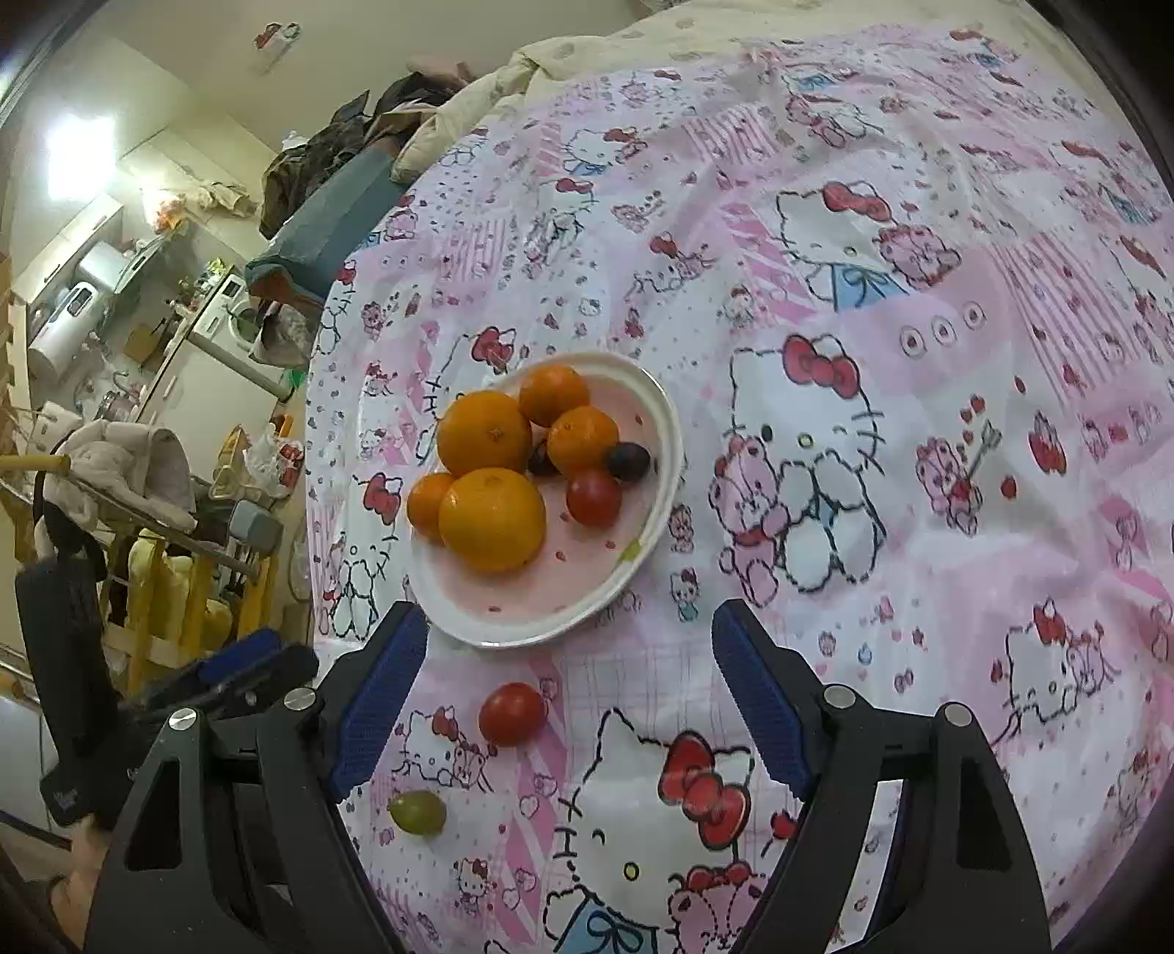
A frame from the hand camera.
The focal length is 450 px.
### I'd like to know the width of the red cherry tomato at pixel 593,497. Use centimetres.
3.1 centimetres

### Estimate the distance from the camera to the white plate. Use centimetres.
22.6 centimetres

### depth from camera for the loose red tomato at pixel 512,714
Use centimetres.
21.0 centimetres

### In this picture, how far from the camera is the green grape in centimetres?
20.0 centimetres

